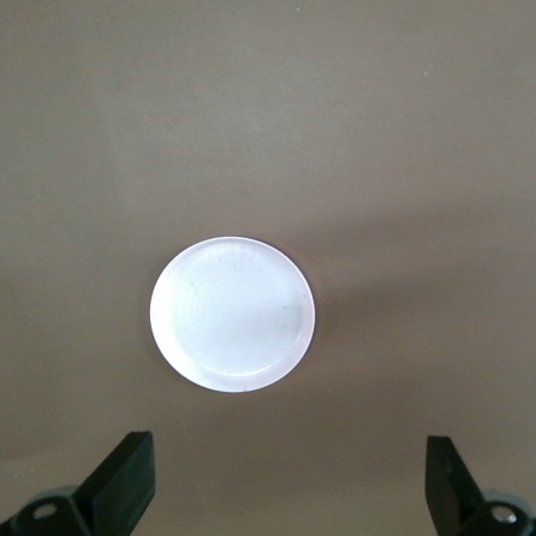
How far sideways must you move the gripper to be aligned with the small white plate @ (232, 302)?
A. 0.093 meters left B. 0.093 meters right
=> A. 0.093 meters left
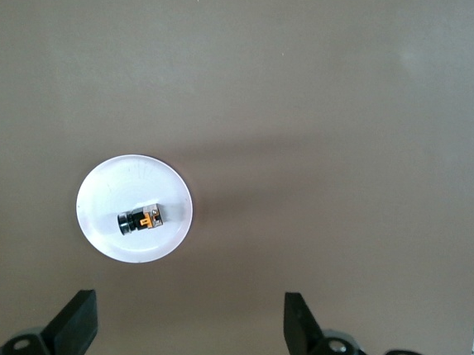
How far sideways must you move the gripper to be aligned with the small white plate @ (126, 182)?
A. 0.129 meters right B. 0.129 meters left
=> B. 0.129 meters left
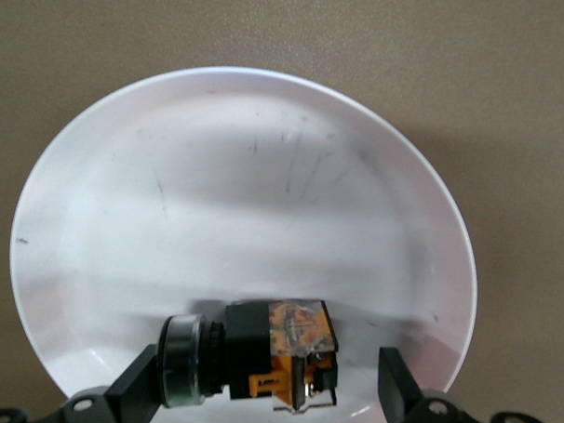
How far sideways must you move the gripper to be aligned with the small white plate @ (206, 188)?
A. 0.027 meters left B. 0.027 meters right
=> A. 0.027 meters left
